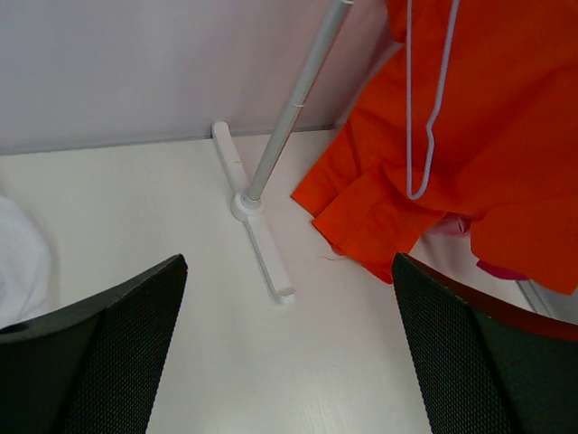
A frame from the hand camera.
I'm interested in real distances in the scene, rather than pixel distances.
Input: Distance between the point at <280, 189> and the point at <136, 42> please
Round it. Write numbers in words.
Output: thirty-three centimetres
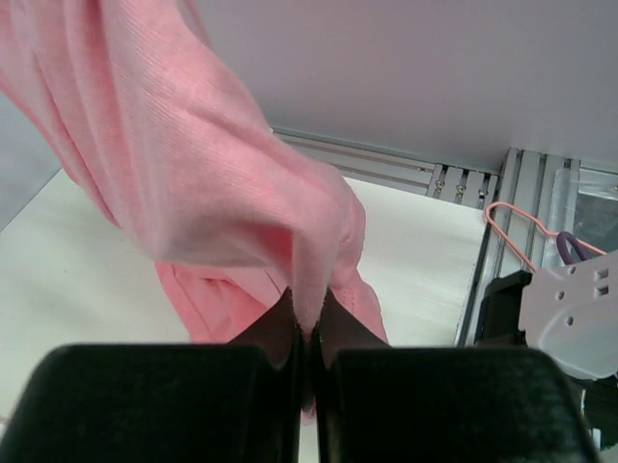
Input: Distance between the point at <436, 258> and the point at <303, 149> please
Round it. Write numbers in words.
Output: twenty-nine centimetres
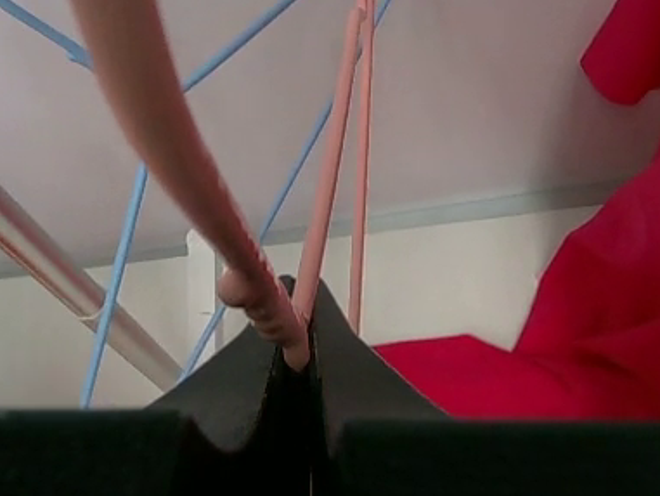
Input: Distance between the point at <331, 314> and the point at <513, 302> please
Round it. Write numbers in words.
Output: fifty-two centimetres
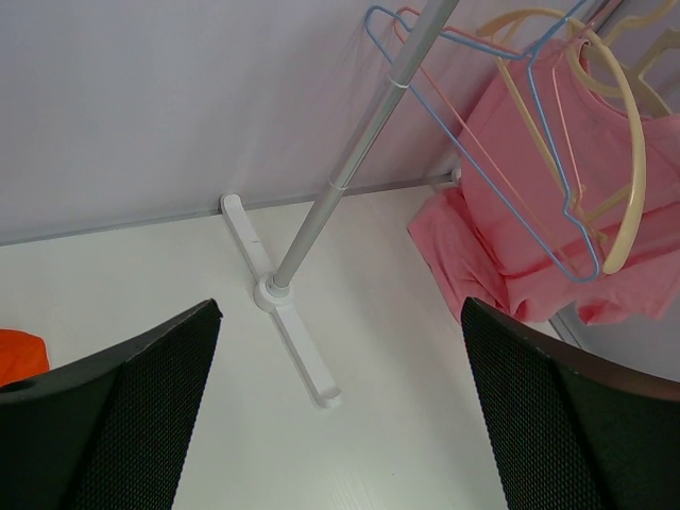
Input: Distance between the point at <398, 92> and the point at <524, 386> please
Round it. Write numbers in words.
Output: thirty-one centimetres
